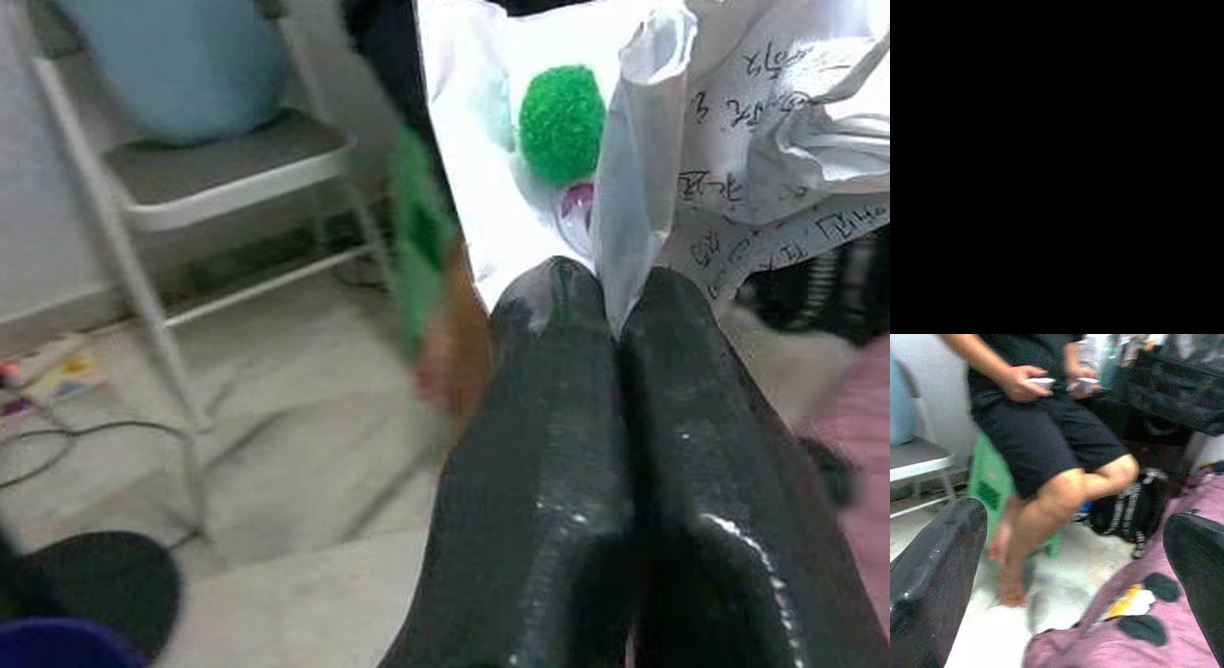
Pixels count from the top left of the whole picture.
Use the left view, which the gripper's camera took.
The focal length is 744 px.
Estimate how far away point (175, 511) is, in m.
1.046
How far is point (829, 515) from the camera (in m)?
0.062
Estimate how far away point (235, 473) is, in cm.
110.1
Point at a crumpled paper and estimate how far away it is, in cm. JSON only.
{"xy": [765, 106], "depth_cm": 10.5}
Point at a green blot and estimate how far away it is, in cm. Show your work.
Position in the image: (562, 123)
Opposite edges: (561, 66), (561, 187)
Apparent size = 187 - 66 = 121 px
Physical size ≈ 1.9 cm
Distance from the camera = focal length * physical size / apparent size = 744 * 1.9 / 121 = 11.7 cm
